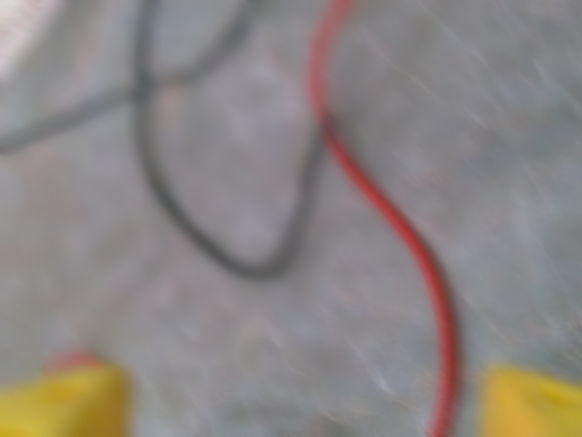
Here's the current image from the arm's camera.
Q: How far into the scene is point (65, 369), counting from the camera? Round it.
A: 32 cm
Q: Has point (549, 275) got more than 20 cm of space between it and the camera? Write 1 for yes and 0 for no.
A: 0
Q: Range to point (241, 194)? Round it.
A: 22 cm
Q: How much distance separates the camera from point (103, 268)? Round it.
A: 30 cm
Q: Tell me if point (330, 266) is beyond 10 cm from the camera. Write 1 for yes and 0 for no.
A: 1
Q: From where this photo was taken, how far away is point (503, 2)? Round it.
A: 15 cm
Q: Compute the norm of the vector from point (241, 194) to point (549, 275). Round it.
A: 12 cm
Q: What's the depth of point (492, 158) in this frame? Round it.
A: 15 cm
